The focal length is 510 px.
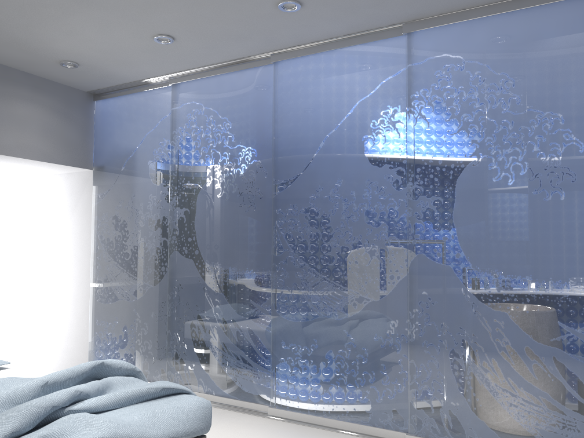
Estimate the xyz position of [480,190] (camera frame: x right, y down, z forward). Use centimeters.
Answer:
(114, -17, 312)

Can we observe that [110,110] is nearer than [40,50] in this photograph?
No

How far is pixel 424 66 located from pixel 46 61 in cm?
297

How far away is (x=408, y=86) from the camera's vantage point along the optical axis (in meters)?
3.38

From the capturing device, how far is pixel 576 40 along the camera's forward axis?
2900 mm

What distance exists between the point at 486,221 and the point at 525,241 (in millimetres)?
246

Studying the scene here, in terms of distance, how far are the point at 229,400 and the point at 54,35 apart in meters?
2.99

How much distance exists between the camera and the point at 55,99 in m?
4.67

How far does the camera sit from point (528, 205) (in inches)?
117

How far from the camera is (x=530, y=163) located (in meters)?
2.99

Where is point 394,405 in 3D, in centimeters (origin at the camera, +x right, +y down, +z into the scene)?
(67, 122, 334)

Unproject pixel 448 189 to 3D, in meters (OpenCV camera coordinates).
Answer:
(0.98, -0.18, 3.21)

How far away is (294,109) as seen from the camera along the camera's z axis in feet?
12.6

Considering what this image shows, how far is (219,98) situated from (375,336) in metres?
2.26

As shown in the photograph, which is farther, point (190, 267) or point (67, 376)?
point (190, 267)

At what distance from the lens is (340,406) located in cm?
353

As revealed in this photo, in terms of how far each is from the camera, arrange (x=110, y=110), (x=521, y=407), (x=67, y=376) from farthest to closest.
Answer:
(x=110, y=110)
(x=521, y=407)
(x=67, y=376)

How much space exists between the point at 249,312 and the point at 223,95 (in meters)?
1.77

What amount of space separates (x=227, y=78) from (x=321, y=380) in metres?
2.47

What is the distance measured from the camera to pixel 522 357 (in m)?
2.96

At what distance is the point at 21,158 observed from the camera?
4374 mm

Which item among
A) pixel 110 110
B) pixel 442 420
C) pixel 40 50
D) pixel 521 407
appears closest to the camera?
pixel 521 407
